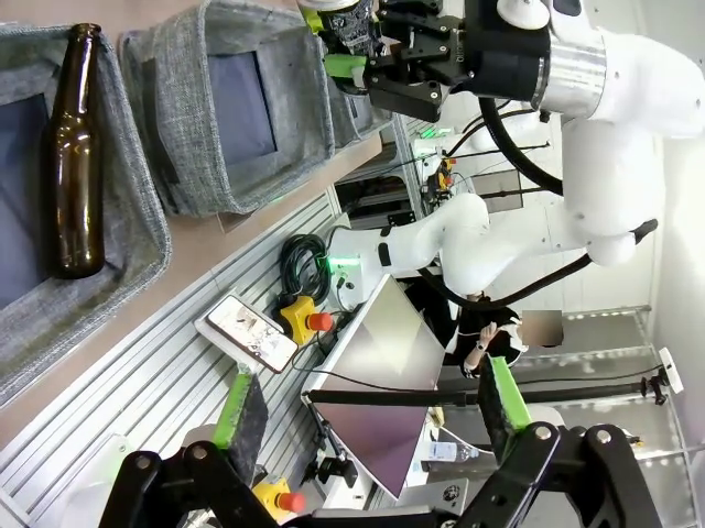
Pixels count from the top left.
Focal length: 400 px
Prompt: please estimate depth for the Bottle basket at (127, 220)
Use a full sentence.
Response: The camera sees the Bottle basket at (127, 220) at a depth of 31.1 centimetres.

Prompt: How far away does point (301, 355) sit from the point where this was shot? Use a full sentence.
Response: The camera is separated from point (301, 355) by 84.5 centimetres.

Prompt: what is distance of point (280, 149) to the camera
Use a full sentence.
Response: Judging by eye, point (280, 149) is 58.1 centimetres from the camera.

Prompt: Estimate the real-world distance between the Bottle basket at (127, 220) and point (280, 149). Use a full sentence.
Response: The distance from the Bottle basket at (127, 220) to point (280, 149) is 31.7 centimetres.

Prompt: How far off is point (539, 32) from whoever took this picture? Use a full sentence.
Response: The depth of point (539, 32) is 23.4 centimetres.

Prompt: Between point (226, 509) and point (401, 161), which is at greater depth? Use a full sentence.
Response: Out of point (226, 509) and point (401, 161), the one further from the camera is point (401, 161).

